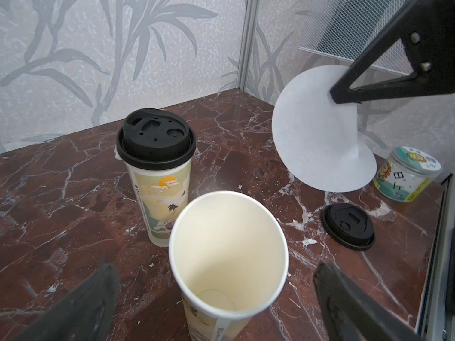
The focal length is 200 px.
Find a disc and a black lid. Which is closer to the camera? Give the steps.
Disc: pixel (326, 155), depth ≈ 19.2 cm
Black lid: pixel (155, 136), depth ≈ 21.8 cm
Compare the depths: 19.2 < 21.8
Closer: disc
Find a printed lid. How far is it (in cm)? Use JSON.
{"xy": [410, 156], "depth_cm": 41.4}
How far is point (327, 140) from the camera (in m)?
0.197
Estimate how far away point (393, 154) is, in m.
0.428
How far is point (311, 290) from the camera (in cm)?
29.1
